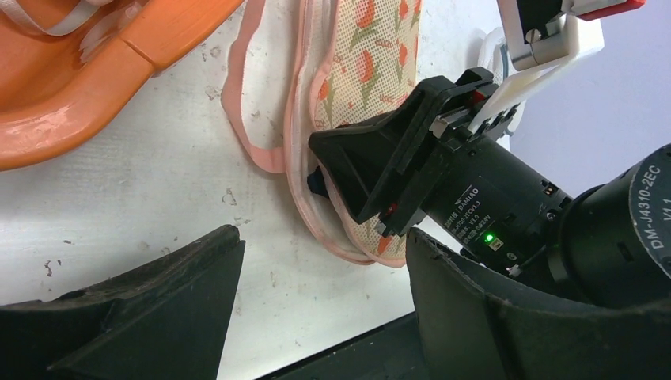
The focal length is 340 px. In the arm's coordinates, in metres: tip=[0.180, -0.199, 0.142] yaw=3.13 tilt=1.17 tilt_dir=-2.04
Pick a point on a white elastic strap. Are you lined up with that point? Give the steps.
White elastic strap: pixel (24, 19)
Where the gripper would land if lowered straight down: (191, 228)
Offset right in the picture ≈ -0.097 m
Offset up in the picture ≈ 0.106 m
Picture right, in the arm's axes = (cos(yaw), sin(yaw)) = (cos(3.13), sin(3.13)) = (-1.000, 0.012)
Picture up, in the arm's axes = (-sin(yaw), cos(yaw)) = (-0.012, -1.000)
Move = offset right × picture right + offset up × picture up = -0.097 × (-1.000, 0.012) + 0.106 × (-0.012, -1.000) = (0.096, -0.107) m
Target = tip + move = (0.180, -0.199) + (0.096, -0.107) = (0.276, -0.306) m
Length of the move = √(0.096² + (-0.107)²) = 0.144 m
Lined up (within 0.02 m)? 0.144 ≥ 0.02, so no
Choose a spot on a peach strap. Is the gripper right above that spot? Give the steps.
Peach strap: pixel (267, 157)
Where the gripper would land if lowered straight down: (191, 228)
Offset right in the picture ≈ 0.058 m
Offset up in the picture ≈ 0.059 m
Picture right, in the arm's axes = (cos(yaw), sin(yaw)) = (cos(3.13), sin(3.13)) = (-1.000, 0.012)
Picture up, in the arm's axes = (-sin(yaw), cos(yaw)) = (-0.012, -1.000)
Move = offset right × picture right + offset up × picture up = 0.058 × (-1.000, 0.012) + 0.059 × (-0.012, -1.000) = (-0.059, -0.058) m
Target = tip + move = (0.180, -0.199) + (-0.059, -0.058) = (0.121, -0.257) m
Length of the move = √((-0.059)² + (-0.058)²) = 0.083 m
Lined up (within 0.02 m)? 0.083 ≥ 0.02, so no
